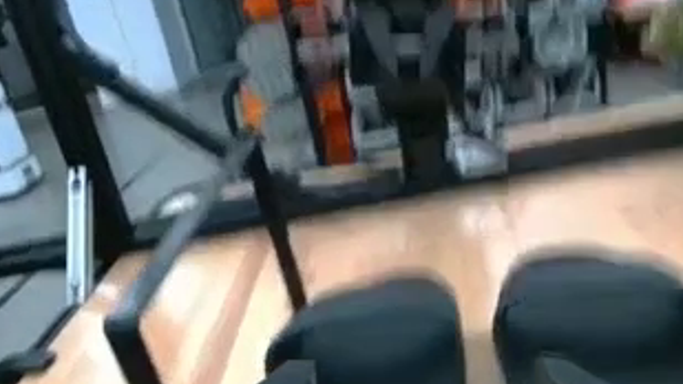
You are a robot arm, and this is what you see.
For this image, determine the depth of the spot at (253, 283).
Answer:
~26.5 inches
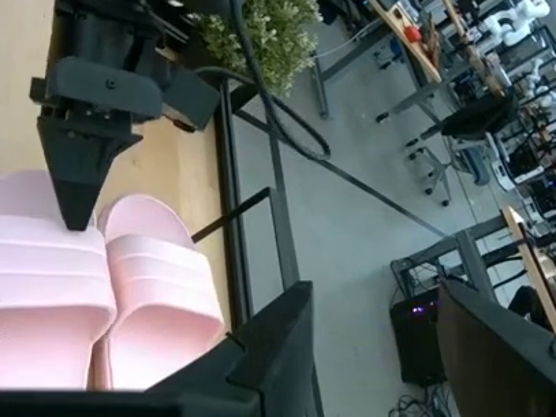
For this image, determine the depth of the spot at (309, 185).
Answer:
~104.4 inches
